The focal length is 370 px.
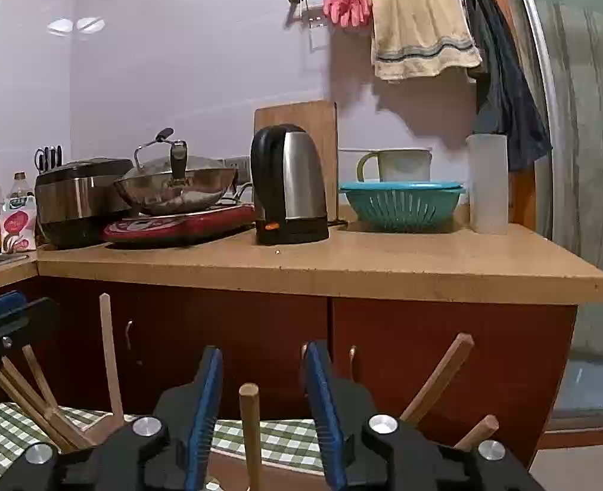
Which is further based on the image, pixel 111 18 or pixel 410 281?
pixel 111 18

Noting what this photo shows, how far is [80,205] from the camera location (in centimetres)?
84.2

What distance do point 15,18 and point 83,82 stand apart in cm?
49.0

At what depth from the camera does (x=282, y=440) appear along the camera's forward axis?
1.407 feet

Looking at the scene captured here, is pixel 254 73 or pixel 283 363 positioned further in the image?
pixel 254 73

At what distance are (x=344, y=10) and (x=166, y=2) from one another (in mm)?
756

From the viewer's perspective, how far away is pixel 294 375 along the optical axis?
0.553 metres

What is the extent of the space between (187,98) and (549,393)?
1.282m

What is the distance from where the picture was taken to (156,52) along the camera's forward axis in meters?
1.166

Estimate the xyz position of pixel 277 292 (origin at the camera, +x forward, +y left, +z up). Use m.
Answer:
(0.533, 0.034, -0.069)

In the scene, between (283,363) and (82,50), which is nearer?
(283,363)

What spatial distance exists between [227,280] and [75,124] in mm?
1349

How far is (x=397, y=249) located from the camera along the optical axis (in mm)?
605

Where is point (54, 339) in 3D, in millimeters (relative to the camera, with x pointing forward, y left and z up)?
(759, 629, -237)

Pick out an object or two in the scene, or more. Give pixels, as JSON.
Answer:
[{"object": "chopstick", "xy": [252, 454]}]

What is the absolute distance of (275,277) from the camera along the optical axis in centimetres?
51.6

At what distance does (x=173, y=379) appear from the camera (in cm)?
63.9

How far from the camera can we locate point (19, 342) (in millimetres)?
129
